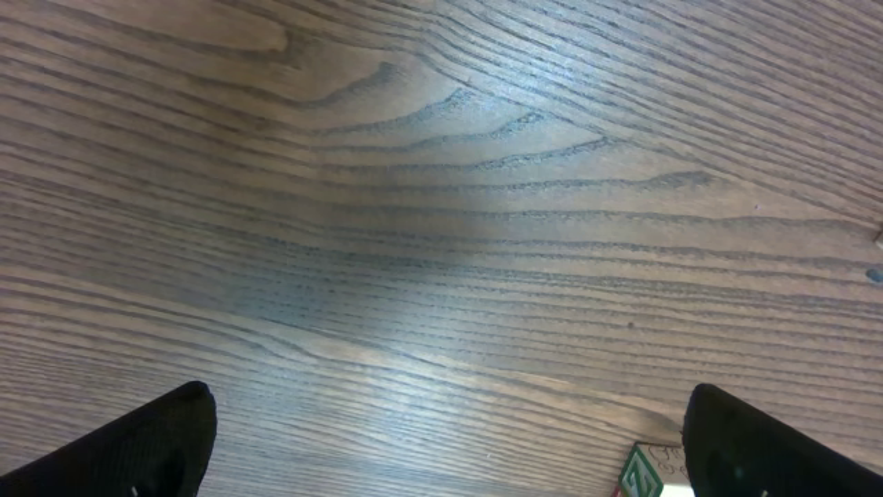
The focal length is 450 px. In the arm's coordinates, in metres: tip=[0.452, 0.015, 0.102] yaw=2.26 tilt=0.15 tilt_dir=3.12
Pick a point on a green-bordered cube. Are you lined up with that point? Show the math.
Green-bordered cube: pixel (654, 471)
Going straight down, the gripper lands at: (416, 243)
Offset right in the picture ≈ 0.125 m
Offset up in the picture ≈ -0.127 m
Picture right, in the arm's axes = (cos(yaw), sin(yaw)) = (cos(2.26), sin(2.26)) = (-0.636, 0.772)
Picture up, in the arm's axes = (-sin(yaw), cos(yaw)) = (-0.772, -0.636)
Move = offset right × picture right + offset up × picture up = 0.125 × (-0.636, 0.772) + (-0.127) × (-0.772, -0.636) = (0.019, 0.177) m
Goal = tip + move = (0.452, 0.015) + (0.019, 0.177) = (0.471, 0.192) m
Length of the move = √(0.019² + 0.177²) = 0.178 m
Lined up (within 0.02 m)? 0.178 ≥ 0.02, so no
